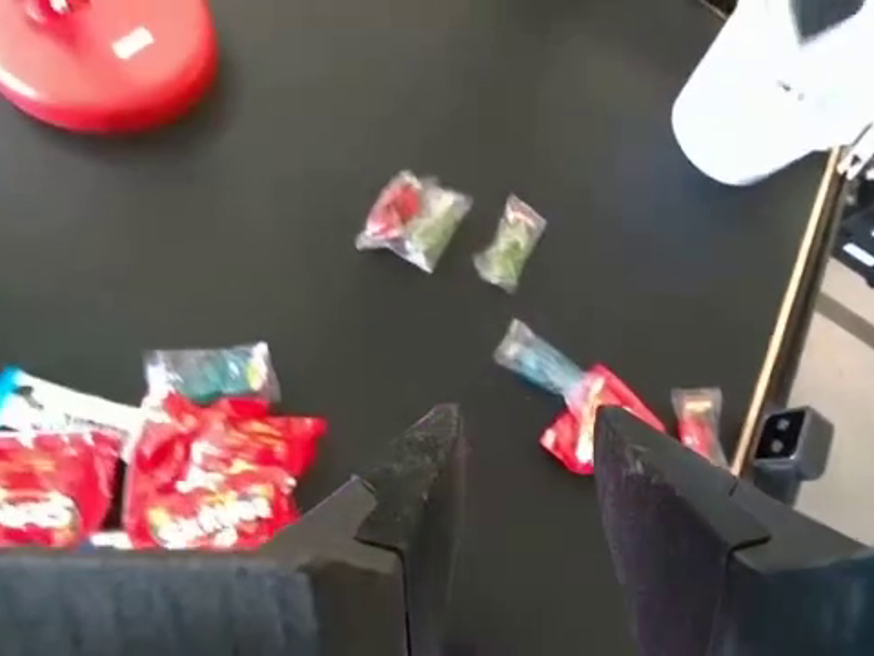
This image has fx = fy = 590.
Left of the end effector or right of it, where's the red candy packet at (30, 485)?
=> To reach the red candy packet at (30, 485), the hand has to go left.
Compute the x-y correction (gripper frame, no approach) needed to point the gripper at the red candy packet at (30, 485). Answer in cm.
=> The in-plane displacement from the gripper axis to the red candy packet at (30, 485) amounts to 25.2 cm to the left and 12.8 cm down.
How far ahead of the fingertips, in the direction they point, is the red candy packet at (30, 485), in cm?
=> In the gripper's forward direction, the gap from the tips to the red candy packet at (30, 485) measures 16.8 cm.
